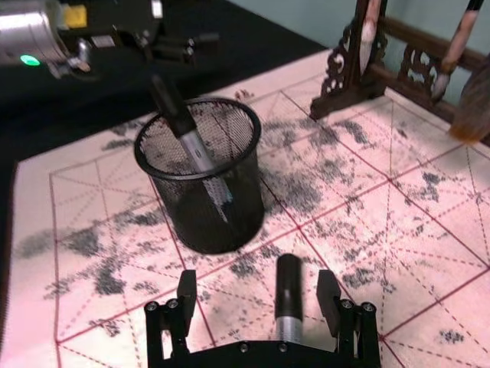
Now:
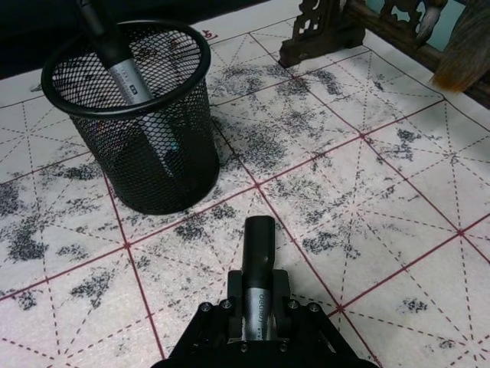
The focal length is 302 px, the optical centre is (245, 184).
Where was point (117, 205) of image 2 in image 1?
[179, 246]
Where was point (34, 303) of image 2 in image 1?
[118, 332]
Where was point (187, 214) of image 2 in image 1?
[240, 253]
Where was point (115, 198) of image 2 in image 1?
[177, 241]
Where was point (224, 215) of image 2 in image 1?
[272, 255]
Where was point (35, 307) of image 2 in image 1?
[119, 335]
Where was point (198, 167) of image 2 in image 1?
[249, 214]
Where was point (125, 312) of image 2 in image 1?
[193, 340]
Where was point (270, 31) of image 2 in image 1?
[300, 88]
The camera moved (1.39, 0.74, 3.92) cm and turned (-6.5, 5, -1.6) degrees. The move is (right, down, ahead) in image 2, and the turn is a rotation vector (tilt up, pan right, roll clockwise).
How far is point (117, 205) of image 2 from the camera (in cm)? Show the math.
In image 1: (179, 246)
Lens distortion: small
Corrected for the turn = (179, 246) rotated by (6.5, -5, 1.6) degrees = (151, 210)
Disparity in x = 151 - 117 = 34 px
Pixels from centre = 151 - 245 = -94 px
Depth = (focal length · move right - pixels from centre · move ahead) / disparity = (302 · 1.39 - (-94) · 3.92) / 34 = (419.78 - (-368.48)) / 34 = 788.26 / 34 = 23.2 cm
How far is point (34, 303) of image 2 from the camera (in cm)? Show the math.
In image 1: (118, 332)
Lens distortion: small
Corrected for the turn = (118, 332) rotated by (6.5, -5, 1.6) degrees = (89, 293)
Disparity in x = 89 - 34 = 55 px
Pixels from centre = 89 - 245 = -156 px
Depth = (focal length · move right - pixels from centre · move ahead) / disparity = (302 · 1.39 - (-156) · 3.92) / 55 = (419.78 - (-611.52)) / 55 = 1031.3 / 55 = 18.8 cm
